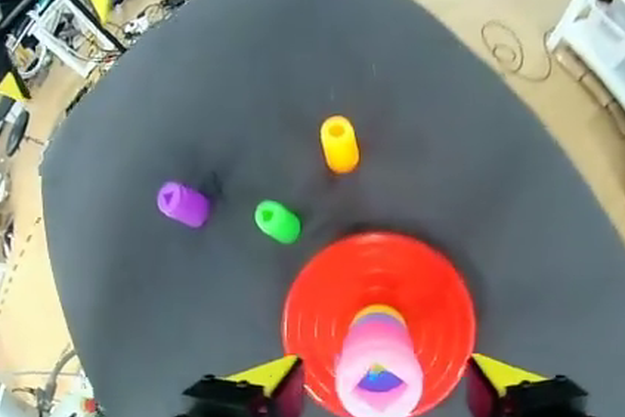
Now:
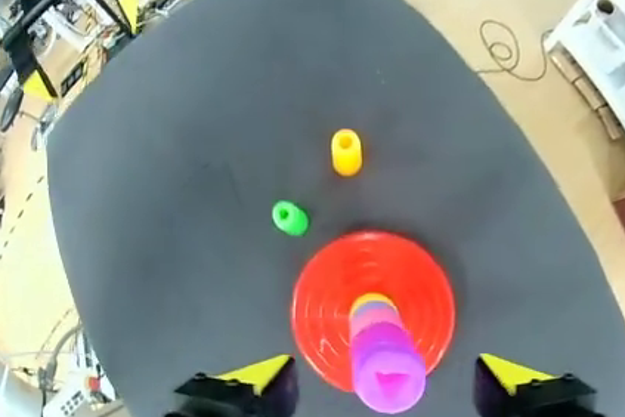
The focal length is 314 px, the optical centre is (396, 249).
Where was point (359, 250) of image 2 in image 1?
[359, 255]
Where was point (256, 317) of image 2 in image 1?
[248, 333]
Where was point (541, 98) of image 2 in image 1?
[549, 97]
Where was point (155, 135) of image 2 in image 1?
[145, 144]
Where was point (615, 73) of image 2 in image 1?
[621, 66]
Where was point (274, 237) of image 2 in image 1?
[264, 244]
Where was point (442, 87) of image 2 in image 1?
[443, 75]
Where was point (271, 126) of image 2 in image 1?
[260, 126]
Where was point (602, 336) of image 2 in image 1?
out of view
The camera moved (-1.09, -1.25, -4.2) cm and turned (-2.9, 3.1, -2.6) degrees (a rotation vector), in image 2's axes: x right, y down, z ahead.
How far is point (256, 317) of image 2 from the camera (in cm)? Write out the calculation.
Same point in image 1: (248, 333)
Lens distortion: too large to triangulate
Depth by eye ≈ 31.9 cm
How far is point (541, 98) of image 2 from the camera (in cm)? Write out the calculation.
Same point in image 1: (549, 97)
Lens distortion: too large to triangulate
Depth by eye ≈ 119.9 cm
